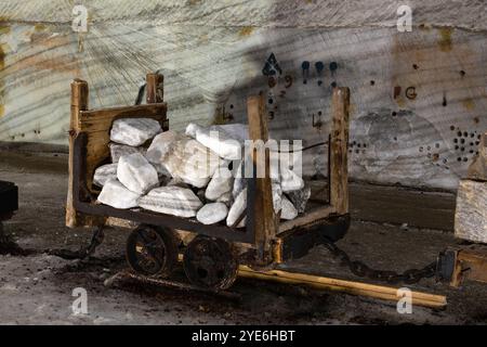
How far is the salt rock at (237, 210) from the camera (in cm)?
506.2
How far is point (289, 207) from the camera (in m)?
5.391
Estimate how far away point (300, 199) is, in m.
5.555
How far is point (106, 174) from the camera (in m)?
5.785
